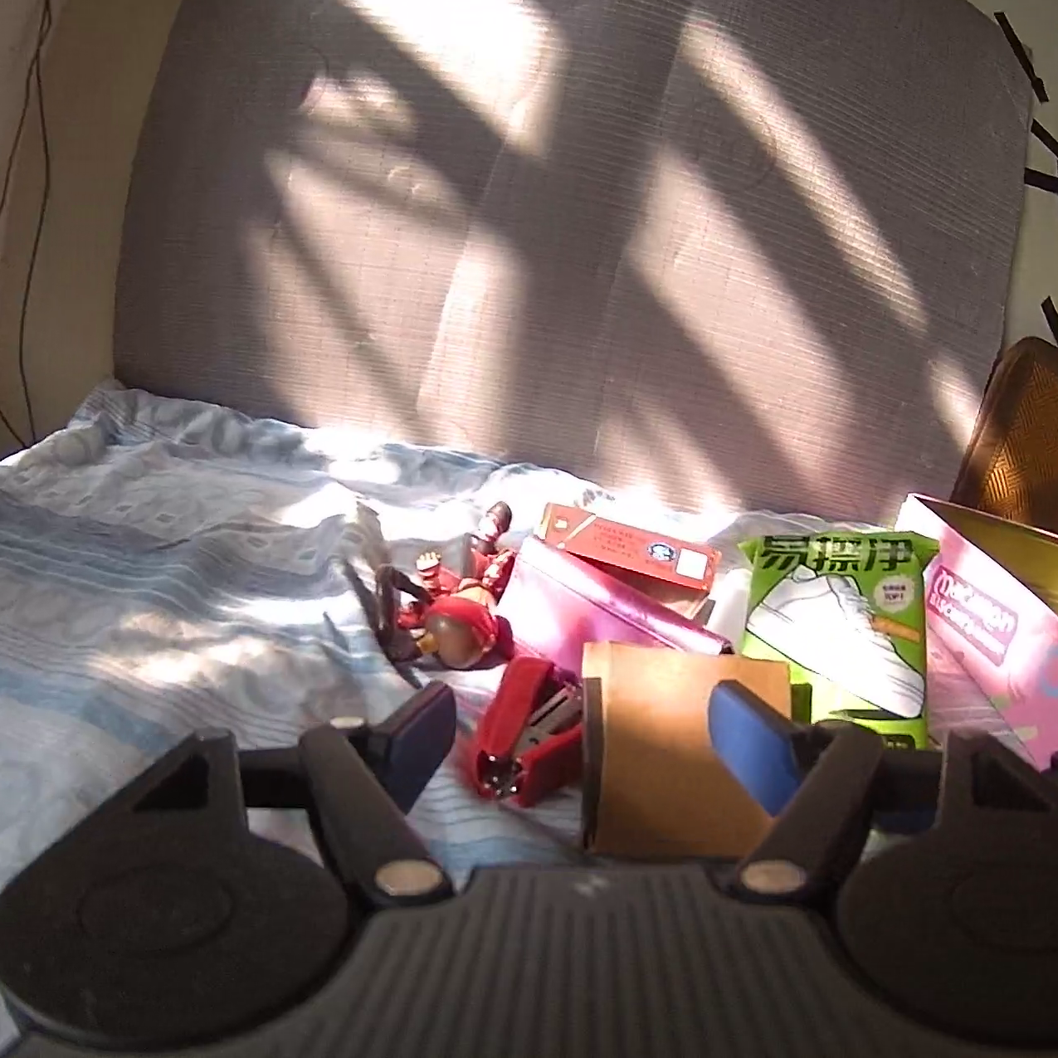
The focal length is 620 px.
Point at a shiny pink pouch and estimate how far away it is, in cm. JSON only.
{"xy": [602, 615], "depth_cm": 24.0}
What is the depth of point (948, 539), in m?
0.397
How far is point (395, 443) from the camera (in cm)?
44.9
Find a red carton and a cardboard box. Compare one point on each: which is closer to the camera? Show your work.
Red carton: at (631, 548), depth ≈ 29.0 cm
Cardboard box: at (680, 748), depth ≈ 17.6 cm
Depths: 17.6 < 29.0
Answer: cardboard box
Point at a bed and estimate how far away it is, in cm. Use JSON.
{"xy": [120, 611], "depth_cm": 20.4}
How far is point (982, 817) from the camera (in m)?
0.059
